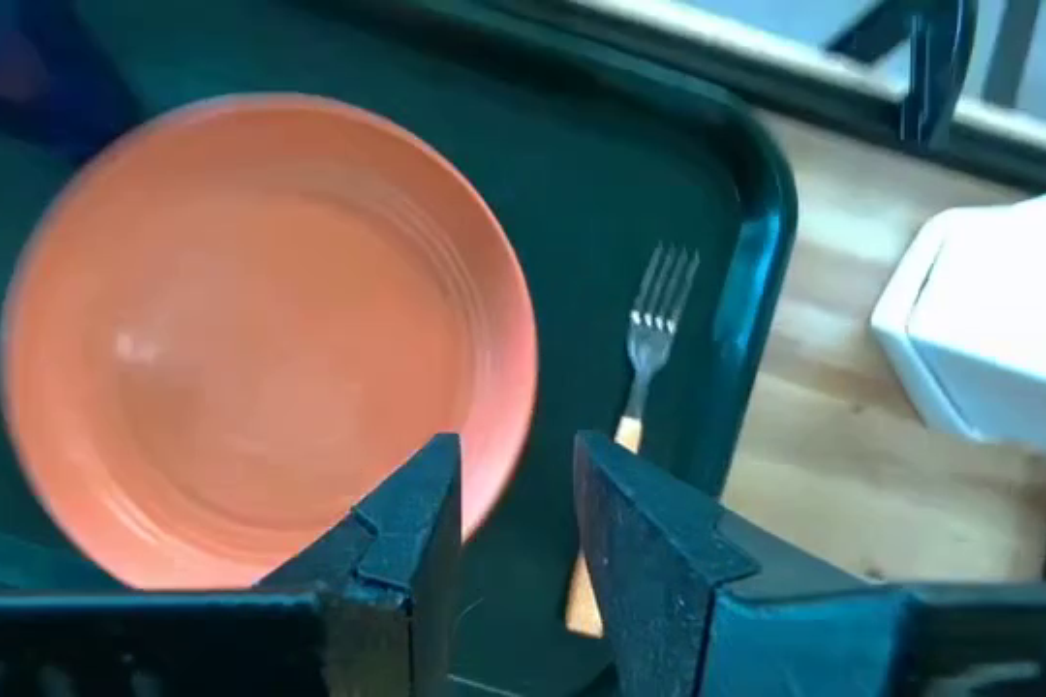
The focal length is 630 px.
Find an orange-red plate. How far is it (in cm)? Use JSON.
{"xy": [270, 322], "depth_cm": 32.7}
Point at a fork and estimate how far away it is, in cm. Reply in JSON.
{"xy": [657, 308], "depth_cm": 33.9}
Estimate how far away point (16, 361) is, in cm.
29.2
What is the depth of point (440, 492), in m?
0.079
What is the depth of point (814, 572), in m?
0.062
